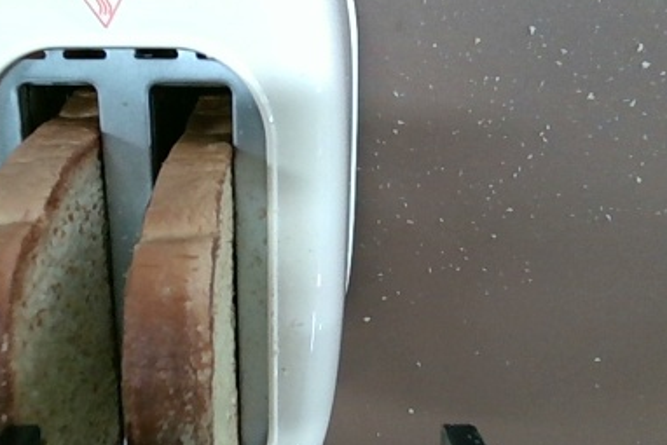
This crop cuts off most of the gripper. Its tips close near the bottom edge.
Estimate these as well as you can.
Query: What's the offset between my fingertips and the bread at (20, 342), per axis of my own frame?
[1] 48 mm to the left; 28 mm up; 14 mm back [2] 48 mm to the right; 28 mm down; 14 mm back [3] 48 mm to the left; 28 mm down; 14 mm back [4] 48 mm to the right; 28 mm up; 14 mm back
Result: 1
